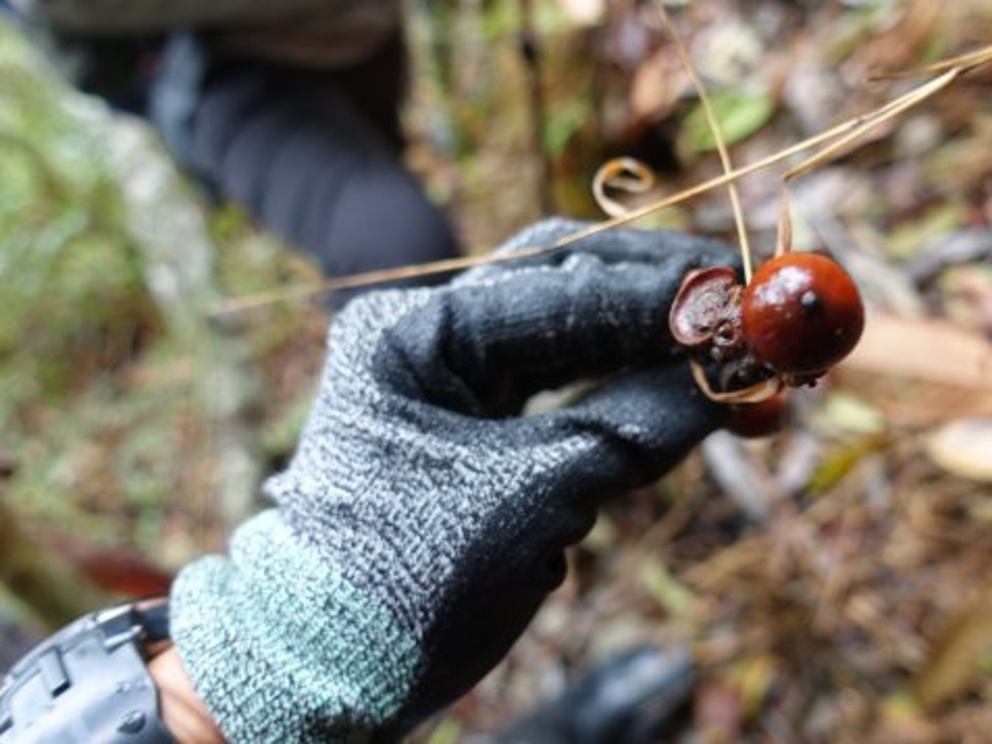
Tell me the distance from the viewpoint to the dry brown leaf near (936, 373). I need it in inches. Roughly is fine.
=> 25
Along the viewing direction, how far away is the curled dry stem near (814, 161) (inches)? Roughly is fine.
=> 12
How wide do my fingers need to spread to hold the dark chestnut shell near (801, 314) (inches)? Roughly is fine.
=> 1
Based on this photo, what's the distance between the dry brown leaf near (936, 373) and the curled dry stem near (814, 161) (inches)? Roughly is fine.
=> 14
